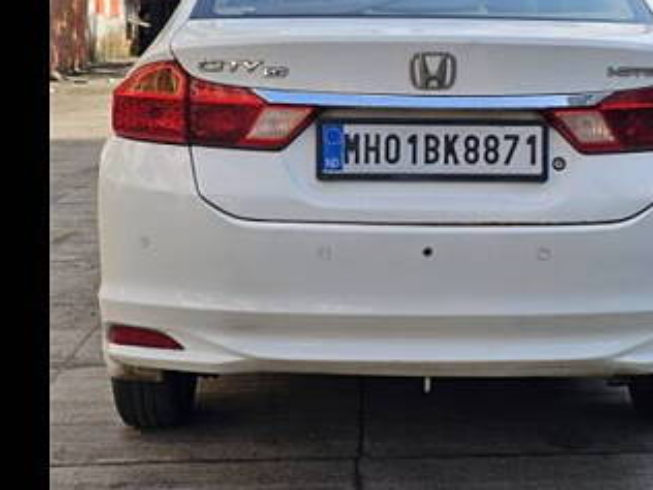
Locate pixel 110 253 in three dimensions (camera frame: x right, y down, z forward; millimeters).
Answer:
(-546, 20, 3409)

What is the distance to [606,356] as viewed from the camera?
10.5ft

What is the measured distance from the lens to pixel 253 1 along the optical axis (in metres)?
3.71

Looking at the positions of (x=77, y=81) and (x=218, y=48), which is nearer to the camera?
(x=218, y=48)

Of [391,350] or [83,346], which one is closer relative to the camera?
[391,350]

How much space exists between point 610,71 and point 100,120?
13.6m

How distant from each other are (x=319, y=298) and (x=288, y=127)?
42 centimetres

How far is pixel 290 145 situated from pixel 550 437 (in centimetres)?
137

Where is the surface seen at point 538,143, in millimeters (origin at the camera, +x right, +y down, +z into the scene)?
(513, -245, 3175)

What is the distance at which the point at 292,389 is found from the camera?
14.6 ft

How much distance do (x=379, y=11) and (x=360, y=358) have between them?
0.95 meters

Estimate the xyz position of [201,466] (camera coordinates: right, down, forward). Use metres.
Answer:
(-0.35, 0.62, 3.75)

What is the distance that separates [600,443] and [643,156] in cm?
107

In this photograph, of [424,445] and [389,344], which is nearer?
[389,344]

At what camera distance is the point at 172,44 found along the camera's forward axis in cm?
334

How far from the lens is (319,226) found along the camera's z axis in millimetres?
3151

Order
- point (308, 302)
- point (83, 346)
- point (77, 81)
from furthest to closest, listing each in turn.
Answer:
point (77, 81)
point (83, 346)
point (308, 302)

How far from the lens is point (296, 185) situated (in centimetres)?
318

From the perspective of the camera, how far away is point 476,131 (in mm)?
3168

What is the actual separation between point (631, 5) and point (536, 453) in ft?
4.35

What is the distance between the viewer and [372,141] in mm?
3169

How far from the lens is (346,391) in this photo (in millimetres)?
4431

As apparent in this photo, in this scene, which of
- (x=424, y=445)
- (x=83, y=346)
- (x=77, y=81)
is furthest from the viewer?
(x=77, y=81)
